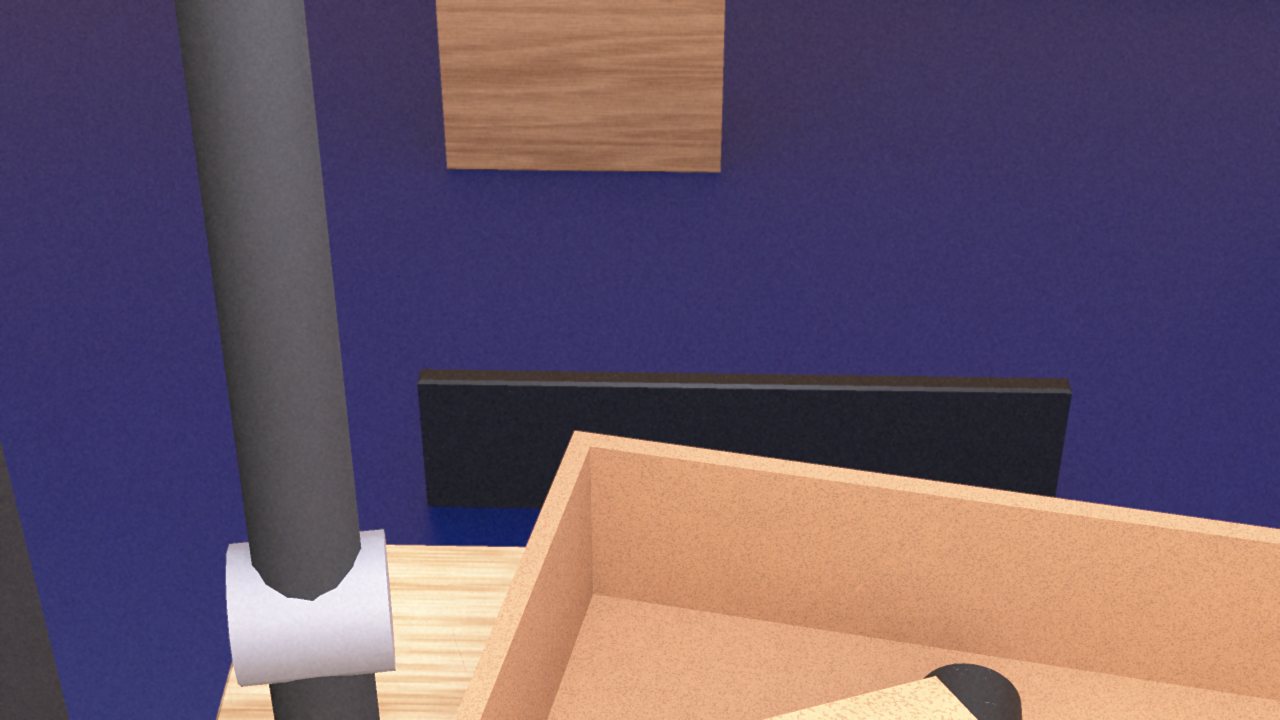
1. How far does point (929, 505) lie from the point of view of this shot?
1.10m
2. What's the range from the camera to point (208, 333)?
2.87m
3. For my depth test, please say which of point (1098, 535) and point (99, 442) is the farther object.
Point (99, 442)
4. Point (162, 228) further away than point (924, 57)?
No
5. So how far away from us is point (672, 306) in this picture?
2.93m
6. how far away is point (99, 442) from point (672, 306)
0.86m
